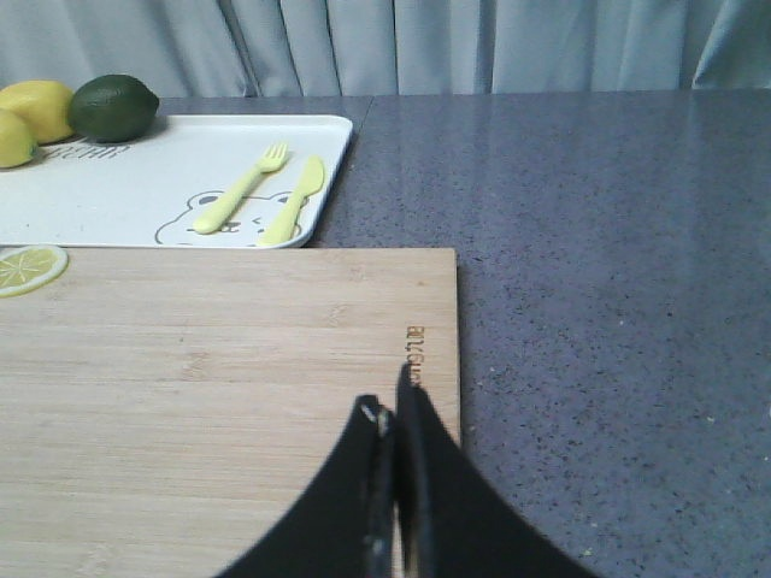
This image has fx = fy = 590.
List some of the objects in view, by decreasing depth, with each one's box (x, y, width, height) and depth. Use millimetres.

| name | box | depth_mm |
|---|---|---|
| yellow fruit | [0, 79, 73, 65] | 609 |
| yellow fruit | [67, 75, 92, 67] | 596 |
| yellow fork | [193, 143, 95, 91] | 567 |
| white tray | [0, 116, 352, 132] | 535 |
| yellow knife | [257, 155, 68, 92] | 454 |
| lemon slice | [0, 244, 69, 53] | 406 |
| wooden cutting board | [0, 248, 459, 330] | 300 |

